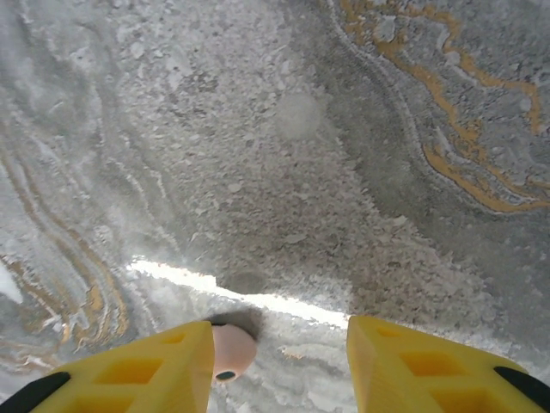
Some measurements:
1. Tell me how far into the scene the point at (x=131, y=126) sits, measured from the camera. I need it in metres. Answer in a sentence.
Relative to the camera, the point at (x=131, y=126) sits at a depth of 0.098 metres.
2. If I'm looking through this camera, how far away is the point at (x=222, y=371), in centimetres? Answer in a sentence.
Seen from the camera, the point at (x=222, y=371) lies at a depth of 10.3 centimetres.
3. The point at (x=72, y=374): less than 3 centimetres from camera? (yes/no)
no
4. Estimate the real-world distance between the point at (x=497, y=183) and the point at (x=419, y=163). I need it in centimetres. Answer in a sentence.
Measured point to point, the point at (x=497, y=183) and the point at (x=419, y=163) are 2.0 centimetres apart.
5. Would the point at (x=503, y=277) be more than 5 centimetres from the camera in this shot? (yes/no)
yes
